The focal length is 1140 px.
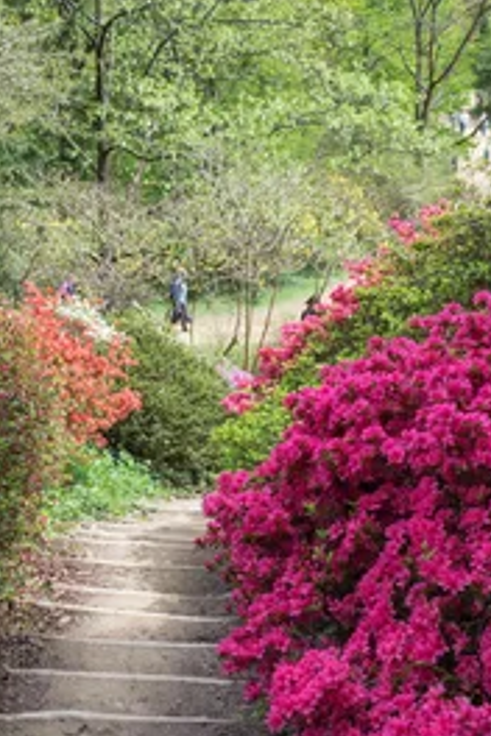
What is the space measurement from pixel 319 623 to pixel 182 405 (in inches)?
353

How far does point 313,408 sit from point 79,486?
20.4 feet

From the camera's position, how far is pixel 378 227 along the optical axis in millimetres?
18359

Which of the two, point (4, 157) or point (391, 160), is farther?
point (391, 160)

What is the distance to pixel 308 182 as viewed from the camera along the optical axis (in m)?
19.5

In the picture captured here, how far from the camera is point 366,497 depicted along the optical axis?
3537 mm

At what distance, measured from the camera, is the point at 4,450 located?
222 inches

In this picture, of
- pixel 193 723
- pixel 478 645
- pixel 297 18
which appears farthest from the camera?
pixel 297 18

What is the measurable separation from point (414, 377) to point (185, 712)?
7.11 feet

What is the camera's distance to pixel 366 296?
21.1 ft

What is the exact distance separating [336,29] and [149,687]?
15911 mm

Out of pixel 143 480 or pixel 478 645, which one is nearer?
pixel 478 645

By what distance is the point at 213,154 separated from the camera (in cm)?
1816

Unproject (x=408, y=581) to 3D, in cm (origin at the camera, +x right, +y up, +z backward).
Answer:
(47, -62, -333)

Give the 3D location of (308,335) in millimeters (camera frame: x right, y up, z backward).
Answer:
(367, 190, -6864)

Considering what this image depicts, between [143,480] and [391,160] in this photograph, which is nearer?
[143,480]

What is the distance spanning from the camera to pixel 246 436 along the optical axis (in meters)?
6.41

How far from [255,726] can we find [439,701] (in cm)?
198

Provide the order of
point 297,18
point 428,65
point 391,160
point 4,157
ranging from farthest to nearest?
point 428,65 > point 391,160 > point 297,18 > point 4,157

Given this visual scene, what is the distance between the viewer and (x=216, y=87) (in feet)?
66.1

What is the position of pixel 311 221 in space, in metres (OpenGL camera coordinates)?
(1.00, 2.28, -18.00)

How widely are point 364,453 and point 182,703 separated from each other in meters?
2.13

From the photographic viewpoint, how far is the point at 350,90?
1905 cm
